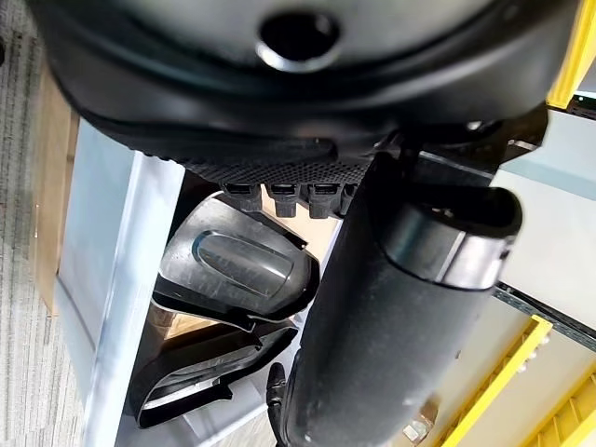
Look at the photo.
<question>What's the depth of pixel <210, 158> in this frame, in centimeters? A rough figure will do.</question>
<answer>6 centimeters.</answer>
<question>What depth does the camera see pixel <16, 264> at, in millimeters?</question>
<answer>495 millimeters.</answer>
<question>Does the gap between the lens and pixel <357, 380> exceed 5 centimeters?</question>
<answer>Yep.</answer>
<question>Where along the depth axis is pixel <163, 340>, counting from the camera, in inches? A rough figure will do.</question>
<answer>14 inches.</answer>
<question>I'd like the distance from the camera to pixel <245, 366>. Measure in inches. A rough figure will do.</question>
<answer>18 inches.</answer>
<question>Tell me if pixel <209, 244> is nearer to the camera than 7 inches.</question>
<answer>Nope.</answer>
